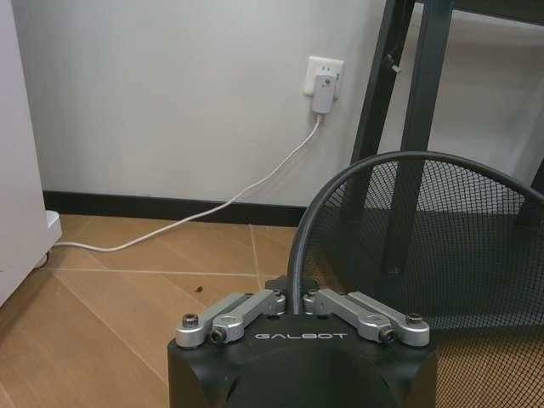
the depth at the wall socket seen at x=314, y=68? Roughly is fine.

About 75 centimetres.

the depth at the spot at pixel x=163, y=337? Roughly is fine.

About 52 centimetres.

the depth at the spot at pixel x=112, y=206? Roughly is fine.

About 83 centimetres.

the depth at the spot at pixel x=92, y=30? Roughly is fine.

About 68 centimetres.

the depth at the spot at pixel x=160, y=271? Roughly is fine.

About 67 centimetres.

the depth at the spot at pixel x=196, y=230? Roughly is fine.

About 83 centimetres.

